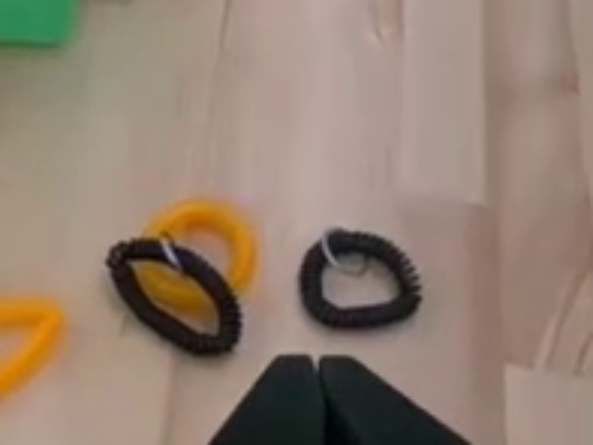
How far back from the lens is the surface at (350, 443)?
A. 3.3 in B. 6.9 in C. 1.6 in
A. 3.3 in
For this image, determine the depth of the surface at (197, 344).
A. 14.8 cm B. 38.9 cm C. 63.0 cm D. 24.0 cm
B. 38.9 cm
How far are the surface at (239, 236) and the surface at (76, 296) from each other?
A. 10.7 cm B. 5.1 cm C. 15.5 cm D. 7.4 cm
D. 7.4 cm
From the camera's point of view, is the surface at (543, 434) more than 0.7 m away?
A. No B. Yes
A. No
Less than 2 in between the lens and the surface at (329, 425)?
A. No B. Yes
A. No
